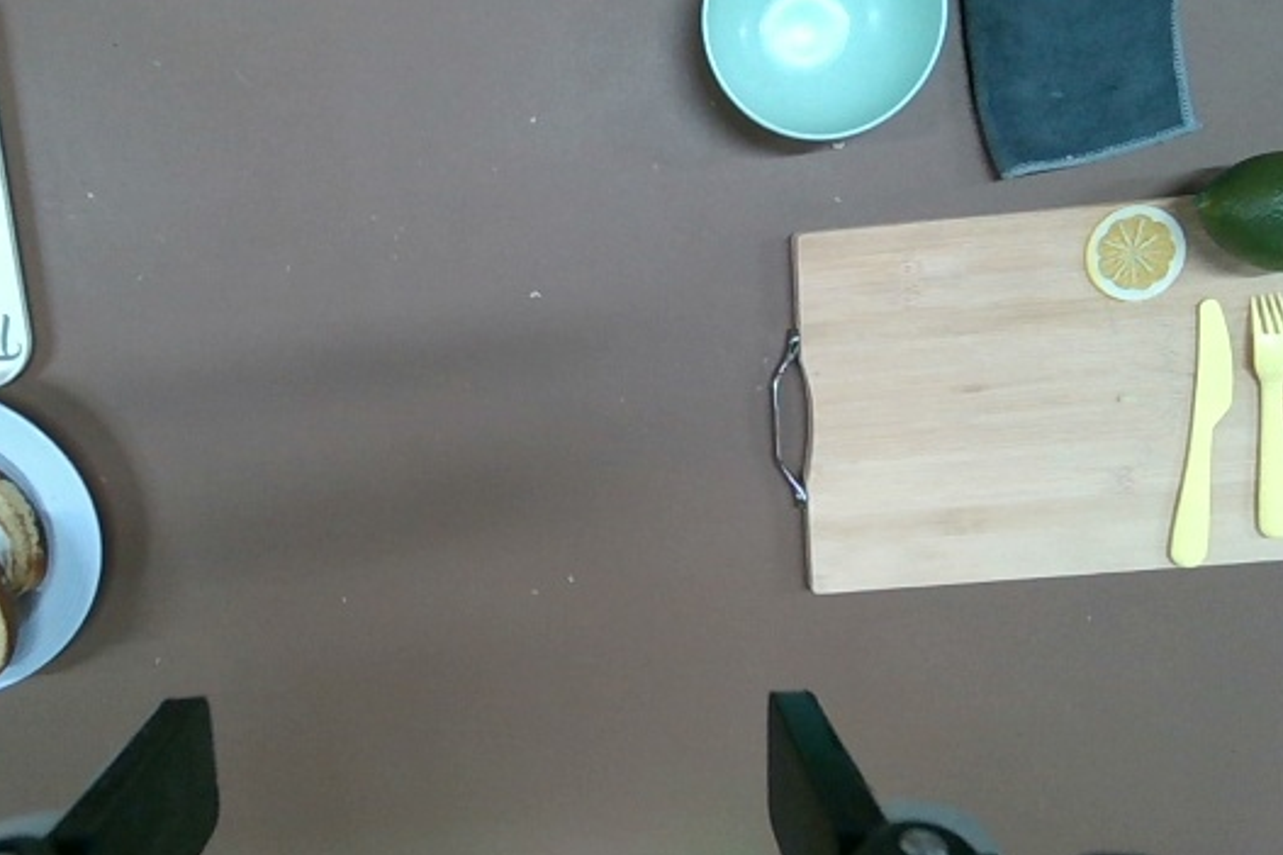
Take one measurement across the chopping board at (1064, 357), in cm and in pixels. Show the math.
True size: about 23.6 cm
Edge pixels: (1057, 211), (1075, 573)
Size in the image = sqrt((1075 - 1057)^2 + (573 - 211)^2) = 362 px
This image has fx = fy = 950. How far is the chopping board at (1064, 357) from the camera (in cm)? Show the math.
Depth = focal length * true size / size in the image = 950 * 23.6 / 362 = 61.9 cm
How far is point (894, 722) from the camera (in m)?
0.644
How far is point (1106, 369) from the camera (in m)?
0.585
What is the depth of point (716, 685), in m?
0.645
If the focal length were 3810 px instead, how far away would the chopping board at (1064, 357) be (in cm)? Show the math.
Depth = focal length * true size / size in the image = 3810 * 23.6 / 362 = 248.4 cm
